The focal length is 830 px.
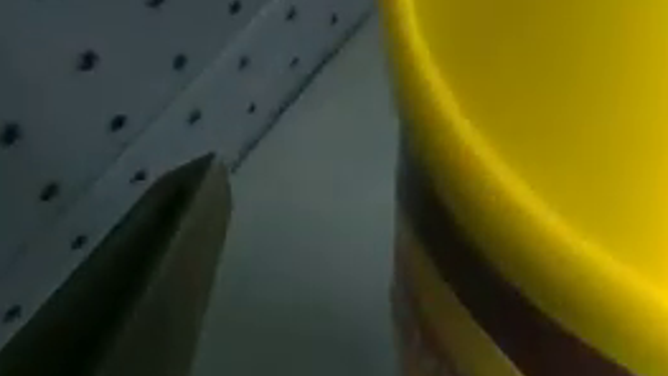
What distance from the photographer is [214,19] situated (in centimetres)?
25.7

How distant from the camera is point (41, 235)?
0.232 meters

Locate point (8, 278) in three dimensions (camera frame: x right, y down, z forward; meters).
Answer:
(-0.080, 0.023, 0.228)

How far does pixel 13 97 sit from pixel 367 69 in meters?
0.148

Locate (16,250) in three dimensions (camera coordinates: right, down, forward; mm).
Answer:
(-77, 16, 227)

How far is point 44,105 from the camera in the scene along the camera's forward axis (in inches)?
8.38

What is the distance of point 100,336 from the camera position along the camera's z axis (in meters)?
0.095

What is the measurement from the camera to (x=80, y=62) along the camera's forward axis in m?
0.222

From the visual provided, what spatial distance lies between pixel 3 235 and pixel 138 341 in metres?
0.134

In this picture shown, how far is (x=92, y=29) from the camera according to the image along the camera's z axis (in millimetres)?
216

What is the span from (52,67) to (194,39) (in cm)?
5.2

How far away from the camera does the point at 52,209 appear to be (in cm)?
23.1

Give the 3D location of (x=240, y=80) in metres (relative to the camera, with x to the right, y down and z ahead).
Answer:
(-0.029, -0.035, 0.282)

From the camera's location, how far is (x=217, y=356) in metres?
0.262

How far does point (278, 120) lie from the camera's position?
1.025ft
